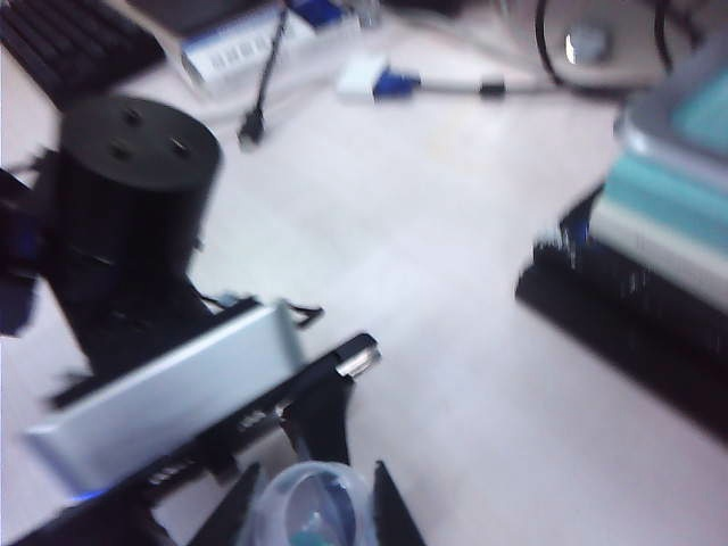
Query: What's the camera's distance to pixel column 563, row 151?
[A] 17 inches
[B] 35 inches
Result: A
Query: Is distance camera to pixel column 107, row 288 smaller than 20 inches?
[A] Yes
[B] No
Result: A
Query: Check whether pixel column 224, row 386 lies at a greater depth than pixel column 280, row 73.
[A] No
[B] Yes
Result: A
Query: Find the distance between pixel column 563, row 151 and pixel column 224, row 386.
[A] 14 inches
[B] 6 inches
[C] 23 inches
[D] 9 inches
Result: A
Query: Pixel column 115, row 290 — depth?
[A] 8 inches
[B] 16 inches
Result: A
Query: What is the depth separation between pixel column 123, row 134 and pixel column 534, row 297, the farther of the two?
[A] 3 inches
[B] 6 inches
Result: B
